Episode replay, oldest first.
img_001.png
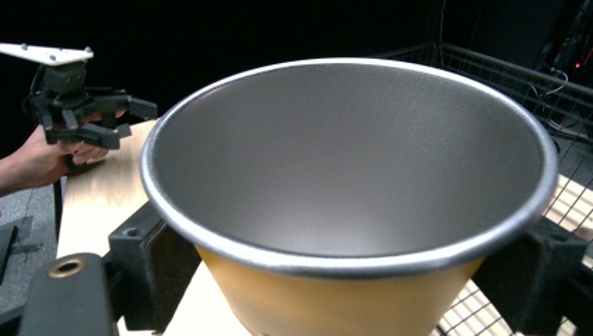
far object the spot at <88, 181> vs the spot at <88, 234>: The spot at <88, 181>.
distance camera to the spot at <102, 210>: 39.5 centimeters.
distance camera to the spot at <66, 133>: 35.7 centimeters.
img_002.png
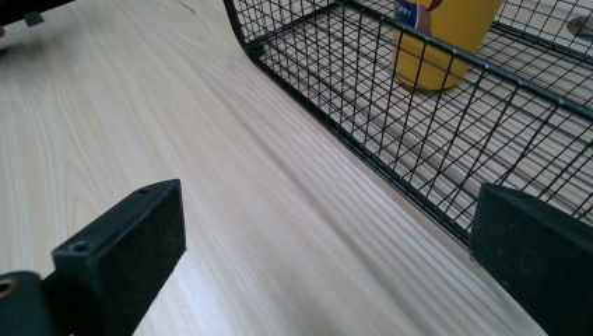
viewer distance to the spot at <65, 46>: 38.1 centimeters.
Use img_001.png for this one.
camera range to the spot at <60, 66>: 37.8 centimeters.
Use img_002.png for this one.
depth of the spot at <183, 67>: 32.1 centimeters.
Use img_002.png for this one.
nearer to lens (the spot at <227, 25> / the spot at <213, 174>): The spot at <213, 174>.
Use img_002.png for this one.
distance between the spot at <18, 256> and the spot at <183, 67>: 21.4 centimeters.
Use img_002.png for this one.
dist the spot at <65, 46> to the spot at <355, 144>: 39.4 centimeters.
